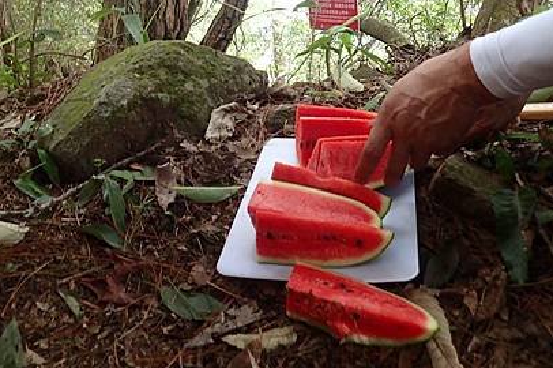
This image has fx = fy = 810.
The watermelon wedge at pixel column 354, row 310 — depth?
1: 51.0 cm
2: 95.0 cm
2: 95.0 cm
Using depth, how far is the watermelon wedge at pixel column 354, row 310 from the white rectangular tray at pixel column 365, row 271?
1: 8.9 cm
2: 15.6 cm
1: 8.9 cm
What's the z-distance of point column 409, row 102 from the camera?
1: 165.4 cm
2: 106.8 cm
2: 106.8 cm
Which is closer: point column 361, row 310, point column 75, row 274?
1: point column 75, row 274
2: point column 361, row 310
2: point column 361, row 310
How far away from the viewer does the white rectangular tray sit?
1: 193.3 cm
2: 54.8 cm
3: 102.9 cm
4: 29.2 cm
3: 102.9 cm
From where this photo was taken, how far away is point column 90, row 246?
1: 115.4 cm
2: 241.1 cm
1: 115.4 cm
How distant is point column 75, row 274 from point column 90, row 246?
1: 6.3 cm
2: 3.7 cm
1: 6.3 cm
